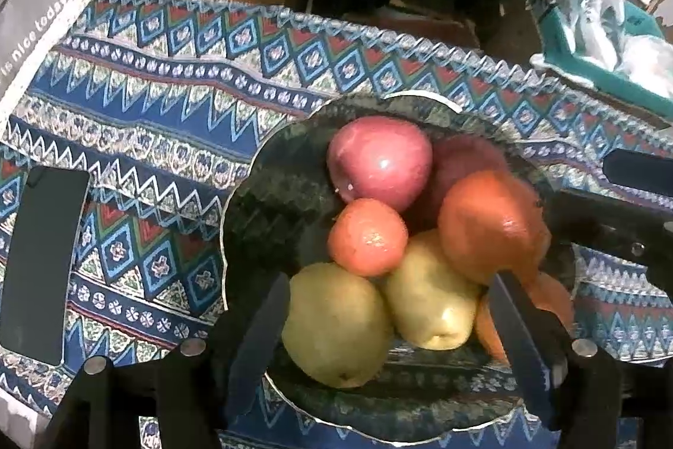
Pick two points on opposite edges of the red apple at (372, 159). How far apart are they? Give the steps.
Real size ≈ 7.0 cm
Endpoints: (328, 150), (430, 172)
Size in pixels = √((430 − 328)² + (172 − 150)²) = 104 px
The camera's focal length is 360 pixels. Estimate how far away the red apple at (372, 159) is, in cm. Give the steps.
Depth = focal length × real size / size in pixels = 360 × 7.0 / 104 = 24.2 cm
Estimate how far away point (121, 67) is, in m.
0.264
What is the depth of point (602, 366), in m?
0.064
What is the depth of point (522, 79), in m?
0.364
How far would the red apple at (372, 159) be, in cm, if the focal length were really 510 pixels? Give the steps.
Depth = focal length × real size / size in pixels = 510 × 7.0 / 104 = 34.3 cm
